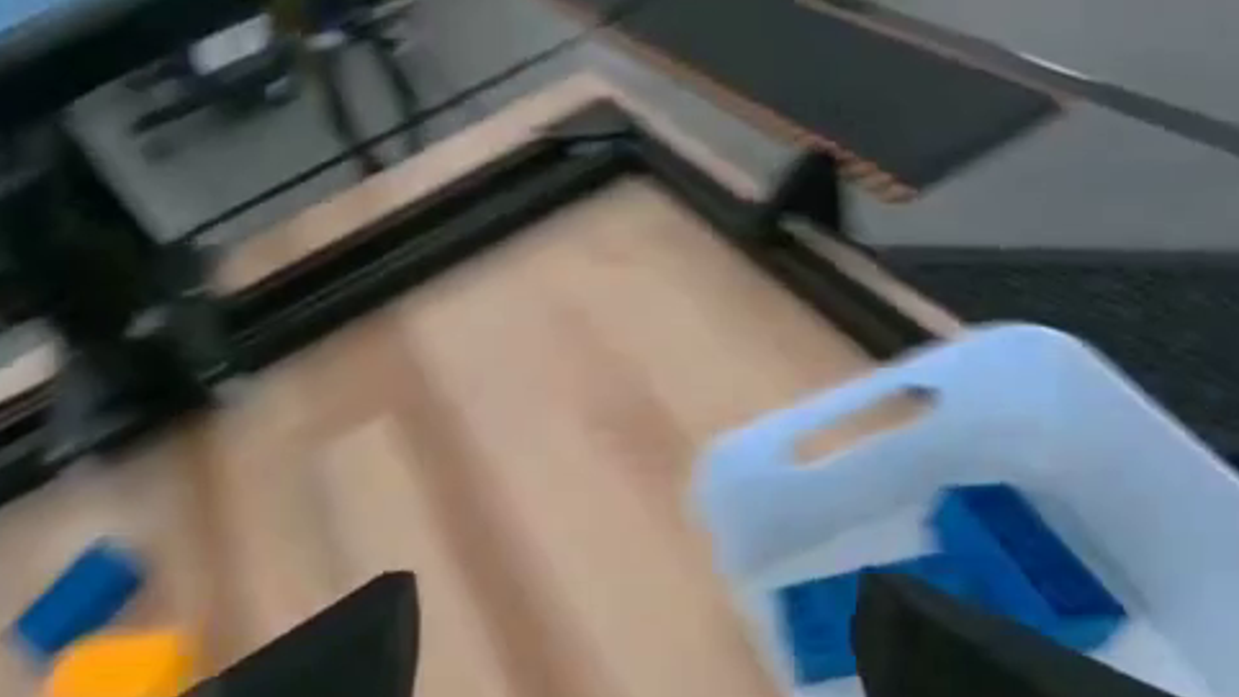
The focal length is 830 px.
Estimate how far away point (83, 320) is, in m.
0.490
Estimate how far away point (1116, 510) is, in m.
0.284
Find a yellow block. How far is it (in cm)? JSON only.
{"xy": [122, 669], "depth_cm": 38.7}
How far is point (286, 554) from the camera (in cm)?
42.8
